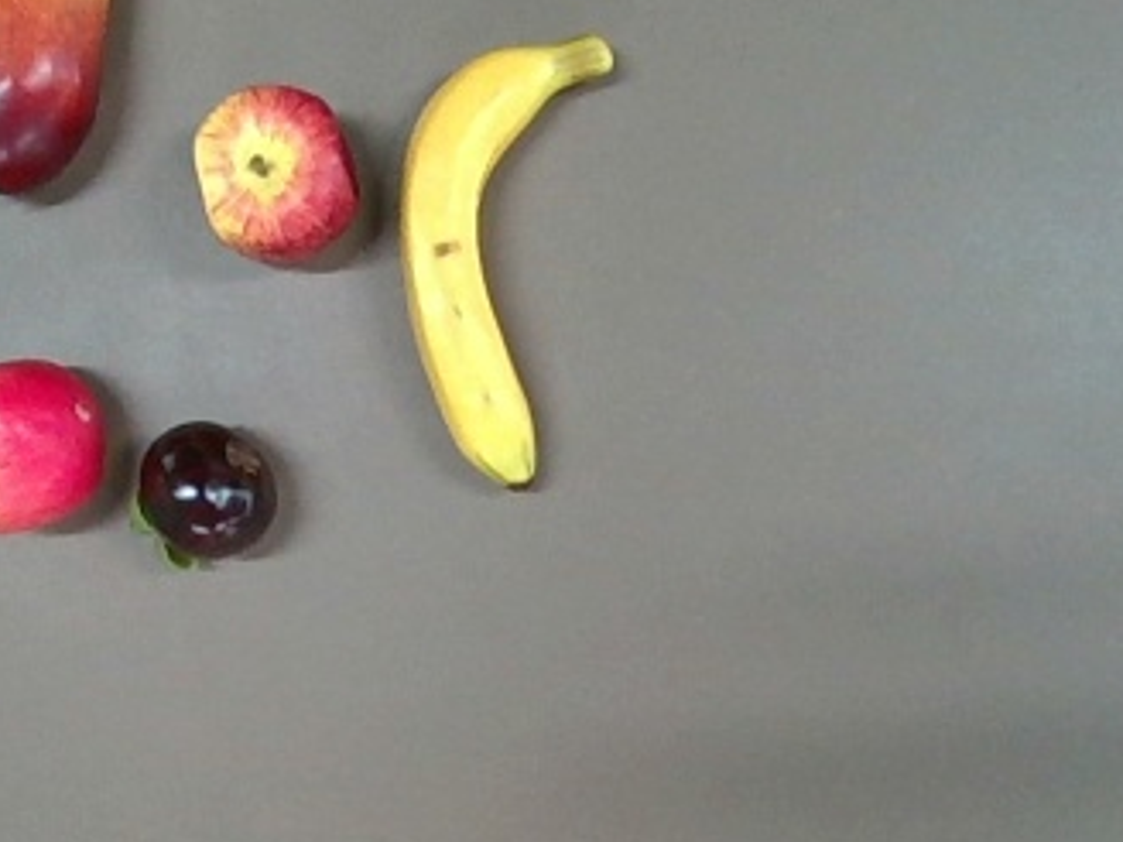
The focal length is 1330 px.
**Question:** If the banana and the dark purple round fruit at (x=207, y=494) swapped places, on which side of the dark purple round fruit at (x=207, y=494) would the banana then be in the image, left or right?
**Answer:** left

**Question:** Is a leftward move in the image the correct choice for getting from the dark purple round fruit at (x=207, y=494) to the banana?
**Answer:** no

